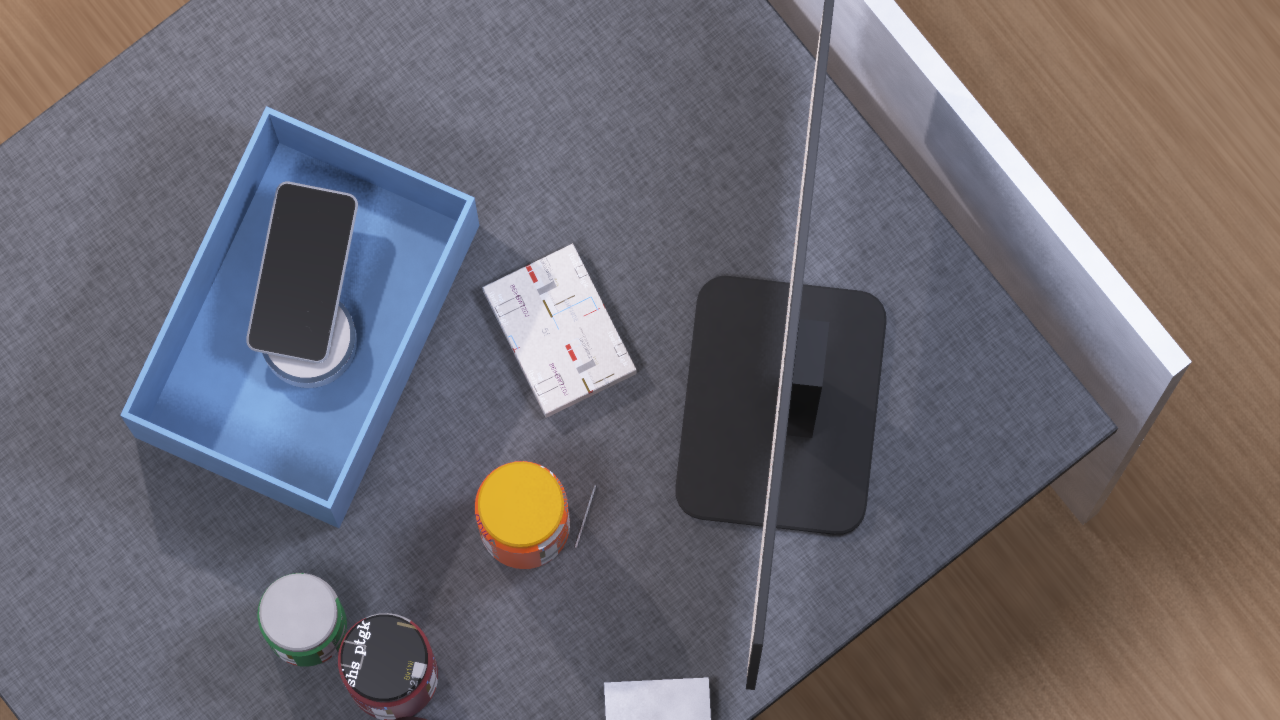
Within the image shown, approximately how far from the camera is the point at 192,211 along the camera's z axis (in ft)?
14.439

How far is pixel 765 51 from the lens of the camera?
4.425 meters

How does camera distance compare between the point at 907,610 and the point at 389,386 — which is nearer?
the point at 389,386

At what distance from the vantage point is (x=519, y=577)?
434.2cm

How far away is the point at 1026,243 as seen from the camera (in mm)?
4301

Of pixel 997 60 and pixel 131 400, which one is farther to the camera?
pixel 997 60

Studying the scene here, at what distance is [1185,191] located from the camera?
5084 millimetres

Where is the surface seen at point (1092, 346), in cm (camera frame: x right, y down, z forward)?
(40.1, -1.2, 435.6)

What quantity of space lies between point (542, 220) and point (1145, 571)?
3.043ft

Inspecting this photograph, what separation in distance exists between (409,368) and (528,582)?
0.217 m

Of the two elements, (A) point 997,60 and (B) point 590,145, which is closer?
(B) point 590,145

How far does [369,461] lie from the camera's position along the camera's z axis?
4356 mm

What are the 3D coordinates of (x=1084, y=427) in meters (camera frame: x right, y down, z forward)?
(0.395, 0.060, 4.364)

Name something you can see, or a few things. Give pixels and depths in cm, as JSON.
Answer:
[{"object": "phone", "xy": [302, 272], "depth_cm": 433.2}, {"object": "jar", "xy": [522, 514], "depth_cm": 422.3}]

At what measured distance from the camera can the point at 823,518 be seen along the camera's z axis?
434.1 centimetres

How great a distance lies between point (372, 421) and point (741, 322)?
0.353m

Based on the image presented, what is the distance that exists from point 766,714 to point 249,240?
0.896 m

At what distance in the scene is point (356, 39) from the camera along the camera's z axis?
174.33 inches
